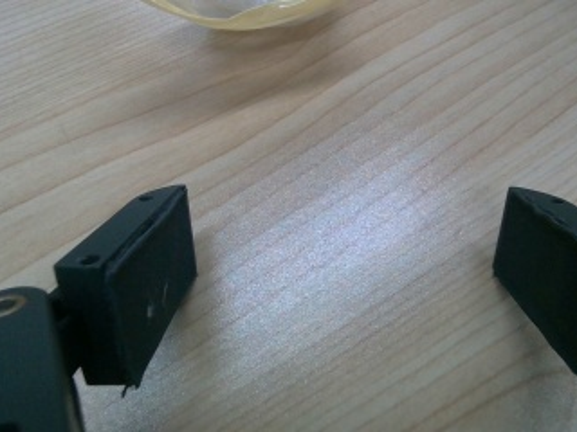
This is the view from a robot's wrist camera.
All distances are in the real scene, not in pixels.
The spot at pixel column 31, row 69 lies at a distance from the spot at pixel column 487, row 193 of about 6 in.
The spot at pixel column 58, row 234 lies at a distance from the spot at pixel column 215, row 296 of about 2 in.
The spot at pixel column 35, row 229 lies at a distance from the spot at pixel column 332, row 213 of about 3 in.
